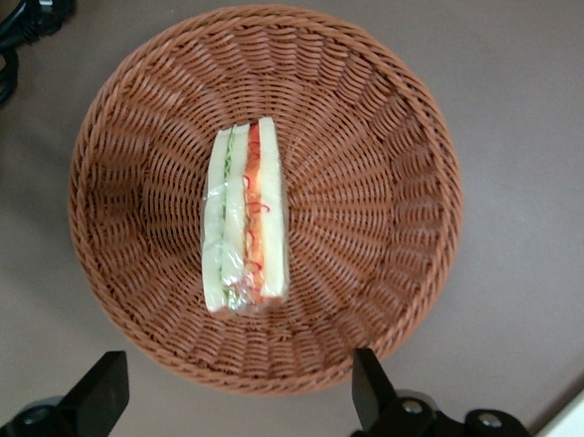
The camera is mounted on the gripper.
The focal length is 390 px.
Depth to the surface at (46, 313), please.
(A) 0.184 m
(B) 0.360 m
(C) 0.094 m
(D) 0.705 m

(B) 0.360 m

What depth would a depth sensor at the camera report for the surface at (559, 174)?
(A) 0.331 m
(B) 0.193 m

(A) 0.331 m

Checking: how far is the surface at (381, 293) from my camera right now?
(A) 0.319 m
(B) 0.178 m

(A) 0.319 m

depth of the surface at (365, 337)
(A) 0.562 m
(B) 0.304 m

(B) 0.304 m

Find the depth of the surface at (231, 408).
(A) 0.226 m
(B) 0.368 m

(B) 0.368 m

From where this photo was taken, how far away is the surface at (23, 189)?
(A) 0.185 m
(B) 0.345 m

(B) 0.345 m

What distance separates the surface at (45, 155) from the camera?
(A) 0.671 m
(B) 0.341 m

(B) 0.341 m

